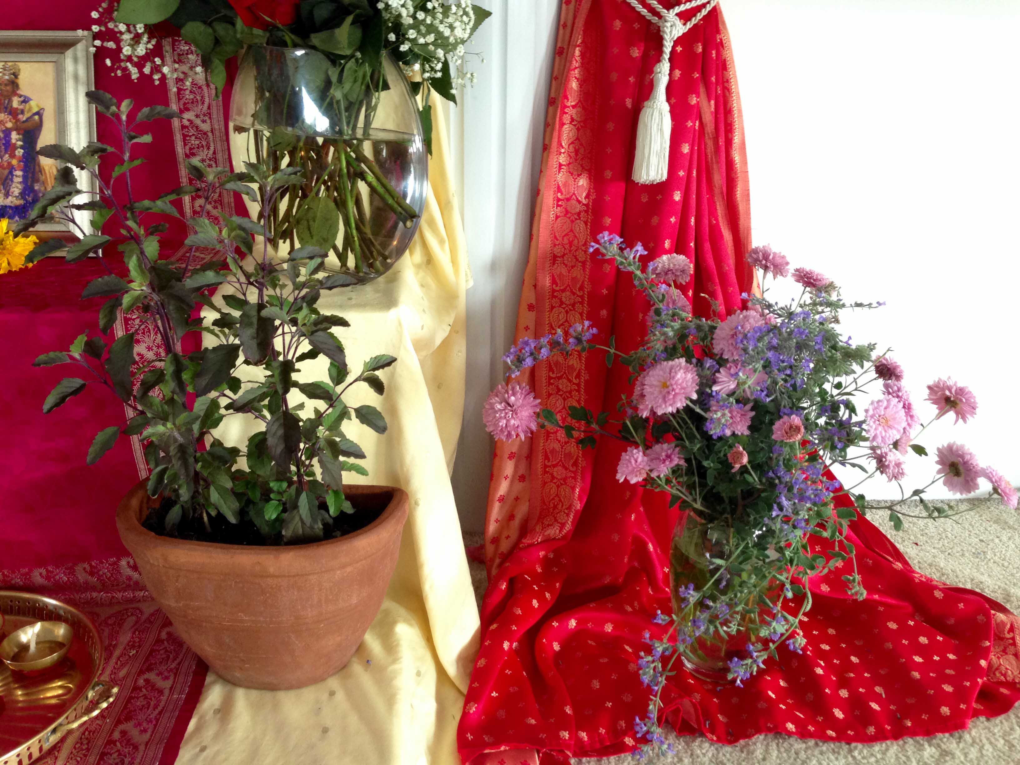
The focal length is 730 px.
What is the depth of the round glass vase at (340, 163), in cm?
107.5
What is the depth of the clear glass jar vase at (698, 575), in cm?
121.1
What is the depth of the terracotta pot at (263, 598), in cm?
99.0
